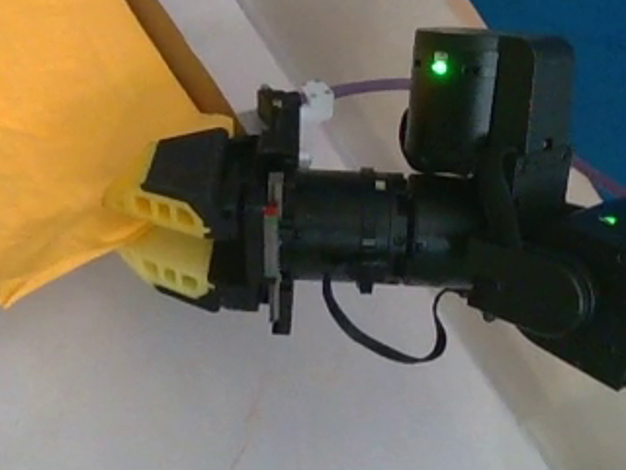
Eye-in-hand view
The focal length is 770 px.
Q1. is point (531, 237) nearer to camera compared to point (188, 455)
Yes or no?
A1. yes

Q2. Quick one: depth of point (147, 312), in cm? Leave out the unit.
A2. 45.5

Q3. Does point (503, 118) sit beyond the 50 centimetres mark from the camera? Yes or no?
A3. no

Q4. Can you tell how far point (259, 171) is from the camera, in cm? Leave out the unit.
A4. 36.6

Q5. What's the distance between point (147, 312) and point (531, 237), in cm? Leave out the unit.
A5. 22.8

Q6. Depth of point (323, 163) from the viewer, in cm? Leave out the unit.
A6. 60.5

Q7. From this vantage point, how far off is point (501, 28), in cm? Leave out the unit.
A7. 57.5

